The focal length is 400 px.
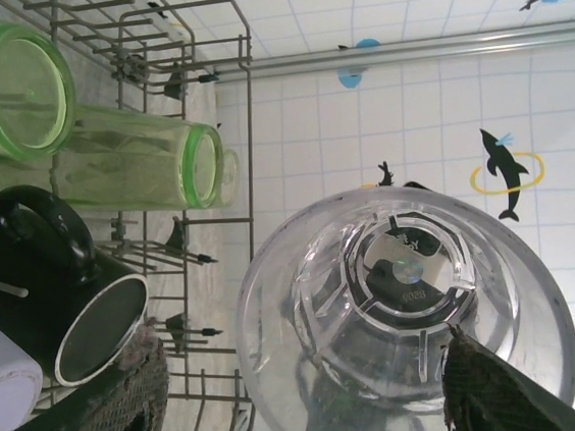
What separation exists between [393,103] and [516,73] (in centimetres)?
23.9

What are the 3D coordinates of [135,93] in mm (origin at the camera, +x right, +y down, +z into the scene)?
(-174, -140, 463)

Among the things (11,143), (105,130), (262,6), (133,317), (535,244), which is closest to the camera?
(11,143)

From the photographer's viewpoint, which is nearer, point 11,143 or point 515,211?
point 11,143

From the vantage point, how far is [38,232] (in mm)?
241

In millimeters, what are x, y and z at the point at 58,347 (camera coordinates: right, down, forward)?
(-127, 73, 223)

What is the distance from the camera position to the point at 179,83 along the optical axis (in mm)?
466

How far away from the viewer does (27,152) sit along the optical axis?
199mm

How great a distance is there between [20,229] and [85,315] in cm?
6.5

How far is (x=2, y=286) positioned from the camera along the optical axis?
0.736ft

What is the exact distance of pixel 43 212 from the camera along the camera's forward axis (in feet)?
0.72

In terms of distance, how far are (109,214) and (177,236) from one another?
0.08m

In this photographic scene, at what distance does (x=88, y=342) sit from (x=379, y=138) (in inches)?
26.96

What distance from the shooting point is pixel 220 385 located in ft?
2.44

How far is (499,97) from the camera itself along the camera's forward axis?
76.1 cm

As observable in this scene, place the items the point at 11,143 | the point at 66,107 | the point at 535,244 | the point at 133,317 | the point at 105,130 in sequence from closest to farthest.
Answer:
the point at 11,143 < the point at 66,107 < the point at 105,130 < the point at 133,317 < the point at 535,244

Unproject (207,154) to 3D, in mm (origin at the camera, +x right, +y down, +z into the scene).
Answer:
(-58, -44, 292)

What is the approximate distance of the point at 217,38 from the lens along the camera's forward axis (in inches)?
28.74

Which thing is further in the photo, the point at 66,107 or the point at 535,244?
the point at 535,244

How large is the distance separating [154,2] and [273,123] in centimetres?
32.9

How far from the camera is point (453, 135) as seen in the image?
2.561 ft

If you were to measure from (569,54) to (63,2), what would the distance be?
82.9 centimetres

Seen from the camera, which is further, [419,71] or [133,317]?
[419,71]
